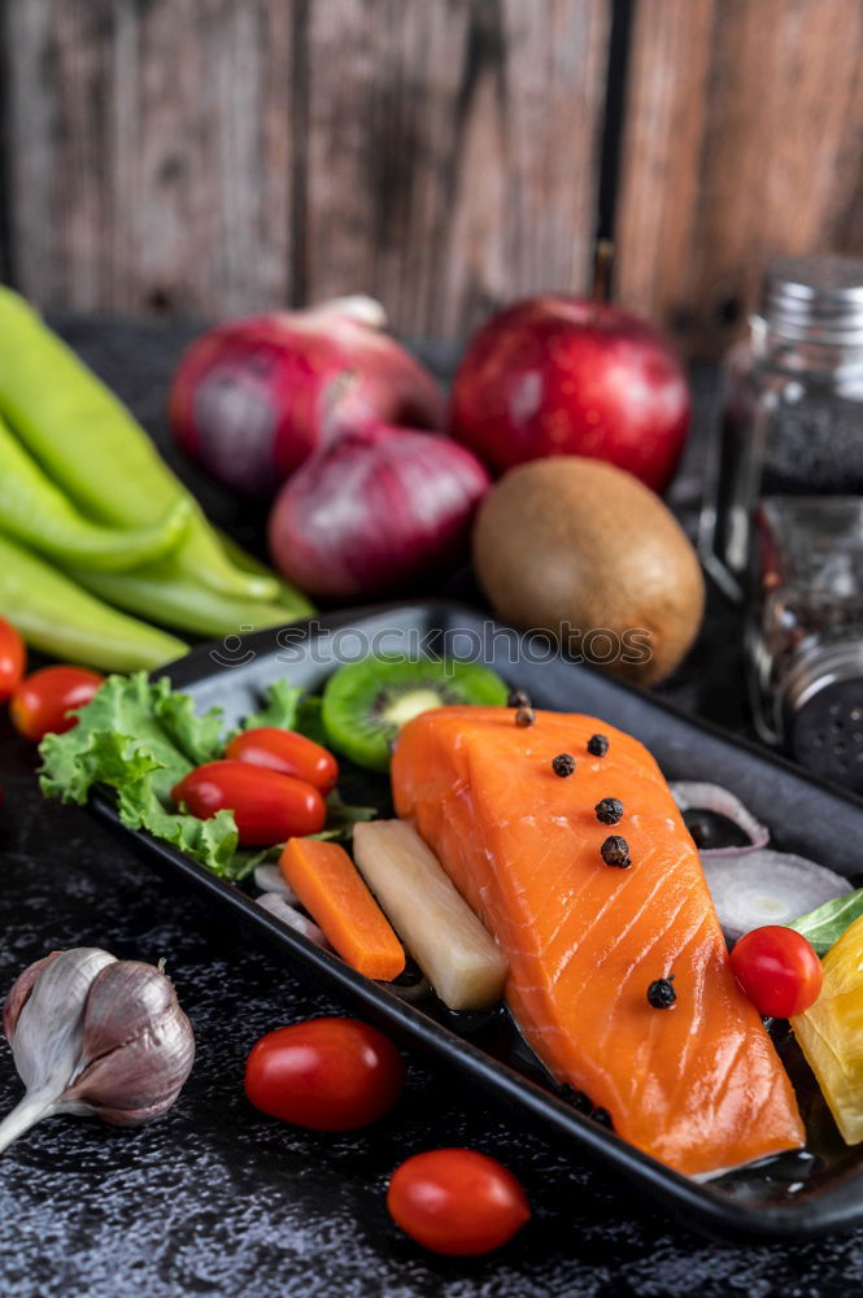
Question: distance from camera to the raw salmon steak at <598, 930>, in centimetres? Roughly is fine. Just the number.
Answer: 46

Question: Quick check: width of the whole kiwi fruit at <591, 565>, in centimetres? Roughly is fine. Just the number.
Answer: 5

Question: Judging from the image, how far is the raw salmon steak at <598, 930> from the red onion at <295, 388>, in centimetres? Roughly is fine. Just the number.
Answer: 26

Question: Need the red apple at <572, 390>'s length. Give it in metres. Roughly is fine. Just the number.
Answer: 0.07

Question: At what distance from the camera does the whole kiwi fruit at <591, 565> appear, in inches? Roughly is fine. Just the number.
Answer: 23

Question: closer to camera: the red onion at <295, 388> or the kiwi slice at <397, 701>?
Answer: kiwi slice

